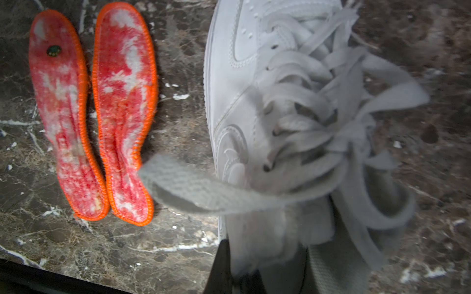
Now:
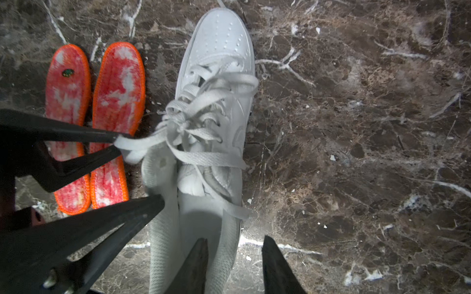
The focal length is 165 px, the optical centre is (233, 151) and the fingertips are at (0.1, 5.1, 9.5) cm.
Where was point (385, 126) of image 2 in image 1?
[469, 102]
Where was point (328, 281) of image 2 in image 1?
[382, 279]
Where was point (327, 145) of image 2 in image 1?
[391, 129]
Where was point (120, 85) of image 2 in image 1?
[123, 63]
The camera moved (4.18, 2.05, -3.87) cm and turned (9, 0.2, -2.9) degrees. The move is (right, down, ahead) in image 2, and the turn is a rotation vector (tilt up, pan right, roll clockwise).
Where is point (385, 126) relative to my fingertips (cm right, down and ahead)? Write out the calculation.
In image 1: (469, 102)
Lens distortion: small
With the camera's turn undone = (469, 102) rotated by (-9, -0.2, 2.9) degrees = (462, 141)
Shift in x = 462 − 385 = 77 px
Pixels from centre = 462 − 233 = 229 px
Depth = (focal length × move right − pixels from centre × move ahead) ÷ shift = (165 × 4.18 − 229 × (-3.87)) ÷ 77 = (689.7 − (-886.23)) ÷ 77 = 1575.93 ÷ 77 = 20.5 cm
Right of the camera ≈ 18.9 cm
Down from the camera ≈ -2.9 cm
From the fingertips = (right, down, depth) − fingertips = (18.9, -2.9, 20.5) − (0.1, 5.1, 9.5) = (18.8, -8.0, 11.0) cm
Is that point where the fingertips would close? no
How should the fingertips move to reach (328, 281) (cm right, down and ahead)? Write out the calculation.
In image 1: (382, 279)
Lens distortion: small
With the camera's turn undone = (382, 279) rotated by (-9, -0.2, 2.9) degrees = (396, 335)
Shift in x = 396 − 328 = 68 px
Pixels from centre = 396 − 233 = 163 px
Depth = (focal length × move right − pixels from centre × move ahead) ÷ shift = (165 × 4.18 − 163 × (-3.87)) ÷ 68 = (689.7 − (-630.81)) ÷ 68 = 1320.51 ÷ 68 = 19.4 cm
Right of the camera ≈ 11.3 cm
Down from the camera ≈ 14.3 cm
From the fingertips = (right, down, depth) − fingertips = (11.3, 14.3, 19.4) − (0.1, 5.1, 9.5) = (11.2, 9.2, 9.9) cm
Is that point where the fingertips would close? no
